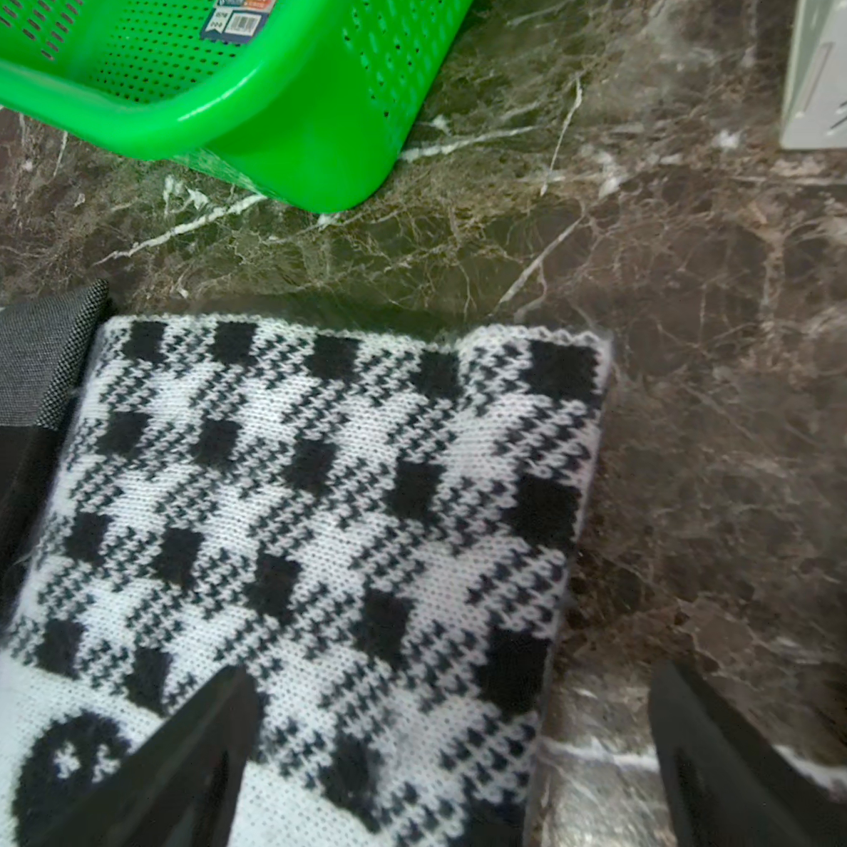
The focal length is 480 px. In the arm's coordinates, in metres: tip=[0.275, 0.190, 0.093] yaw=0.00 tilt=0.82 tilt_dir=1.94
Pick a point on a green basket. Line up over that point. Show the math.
Green basket: pixel (287, 114)
Going straight down, the gripper lands at: (500, 662)
Offset right in the picture ≈ -0.063 m
Offset up in the picture ≈ 0.164 m
Picture right, in the arm's axes = (cos(yaw), sin(yaw)) = (cos(0.00), sin(0.00)) = (1.000, 0.000)
Picture up, in the arm's axes = (-sin(yaw), cos(yaw)) = (0.000, 1.000)
Move = offset right * picture right + offset up * picture up = -0.063 * (1.000, 0.000) + 0.164 * (0.000, 1.000) = (-0.063, 0.164) m
Goal = tip + move = (0.275, 0.190) + (-0.063, 0.164) = (0.212, 0.354) m
Distance to move = sqrt((-0.063)^2 + 0.164^2) = 0.176 m
Lined up before moving (within 0.02 m)? 0.176 >= 0.02, so no
